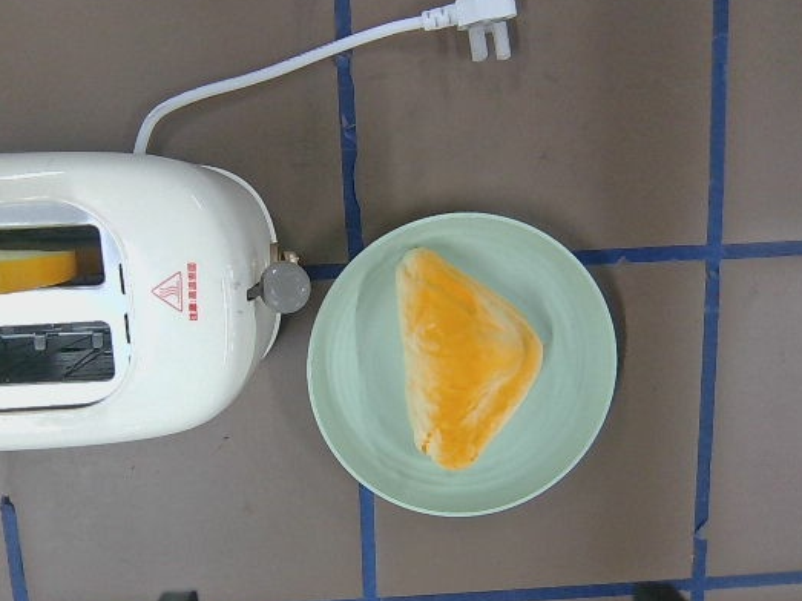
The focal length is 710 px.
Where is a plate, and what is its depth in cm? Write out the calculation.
Position in the image: (571, 422)
Opposite edges: (307, 364), (617, 364)
Size in the image = 617 − 307 = 310 px
Actual size ≈ 20.1 cm
Depth = focal length × actual size / size in the image = 710 × 20.1 / 310 = 46.0 cm
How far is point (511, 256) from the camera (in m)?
0.459
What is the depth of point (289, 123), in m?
0.451
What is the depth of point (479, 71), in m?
0.449
